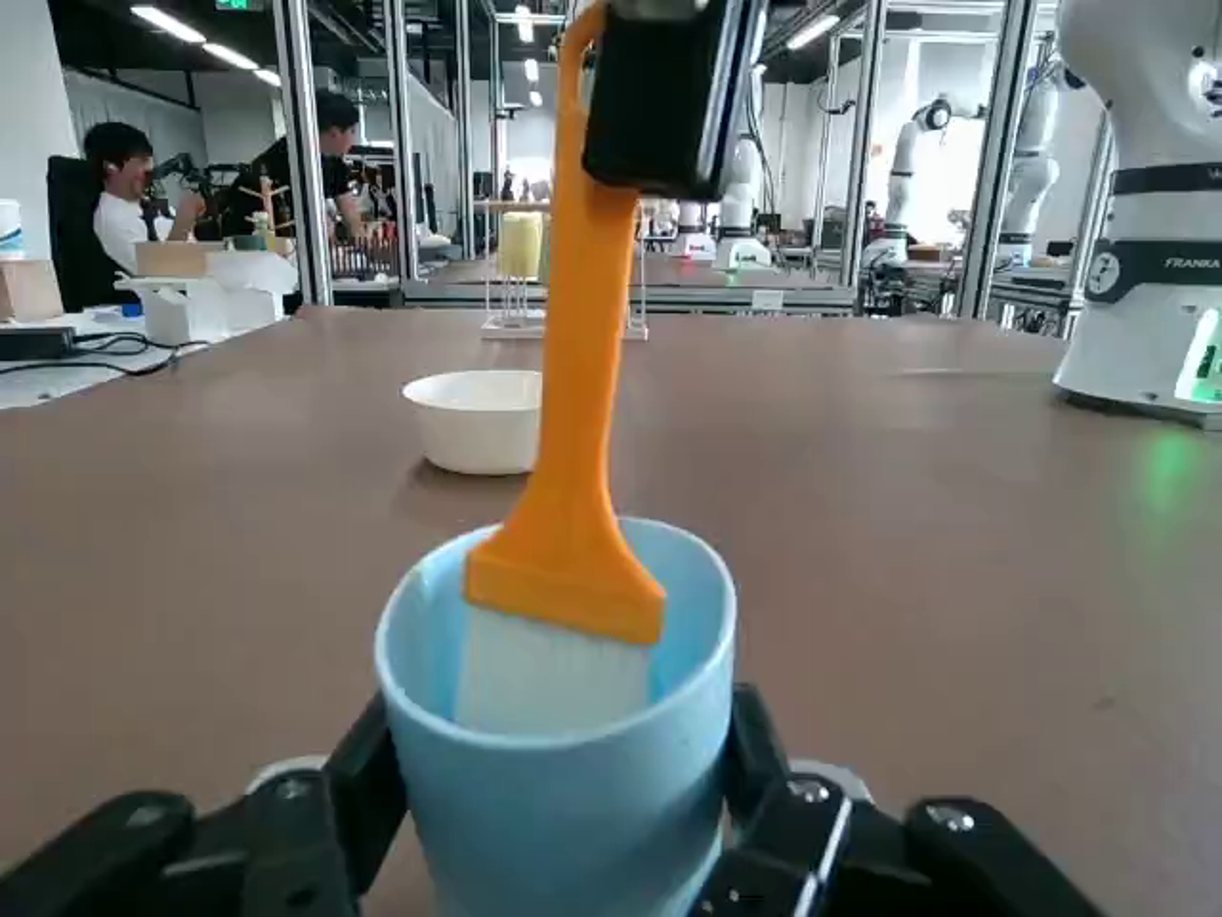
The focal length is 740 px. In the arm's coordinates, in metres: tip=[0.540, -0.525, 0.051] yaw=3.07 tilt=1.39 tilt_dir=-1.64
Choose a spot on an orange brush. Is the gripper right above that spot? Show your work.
Orange brush: at (571, 442)
Spot straight below the gripper: (575, 709)
Error right in the image ≈ 0.001 m
Error up in the image ≈ -0.016 m, after correcting for the viewing angle (in raw pixels, the point is above the landing spot)
Image right, in the arm's axes = (cos(yaw), sin(yaw)) = (cos(3.07), sin(3.07)) = (-0.997, 0.072)
Image up, in the arm's axes = (-sin(yaw), cos(yaw)) = (-0.072, -0.997)
Move = error right * image right + error up * image up = 0.001 * (-0.997, 0.072) + (-0.016) * (-0.072, -0.997) = (0.000, 0.016) m
Goal = tip + move = (0.540, -0.525) + (0.000, 0.016) = (0.540, -0.509) m
Distance to move = sqrt(0.000^2 + 0.016^2) = 0.016 m
Lined up (within 0.02 m)? 0.016 < 0.02, so yes
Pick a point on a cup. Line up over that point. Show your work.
Cup: at (560, 747)
Spot straight below the gripper: (575, 709)
Error right in the image ≈ 0.002 m
Error up in the image ≈ -0.049 m
Image right, in the arm's axes = (cos(yaw), sin(yaw)) = (cos(3.07), sin(3.07)) = (-0.997, 0.072)
Image up, in the arm's axes = (-sin(yaw), cos(yaw)) = (-0.072, -0.997)
Move = error right * image right + error up * image up = 0.002 * (-0.997, 0.072) + (-0.049) * (-0.072, -0.997) = (0.002, 0.049) m
Goal = tip + move = (0.540, -0.525) + (0.002, 0.049) = (0.542, -0.476) m
Distance to move = sqrt(0.002^2 + 0.049^2) = 0.049 m
Already lined up (within 0.02 m)? 0.049 >= 0.02, so no
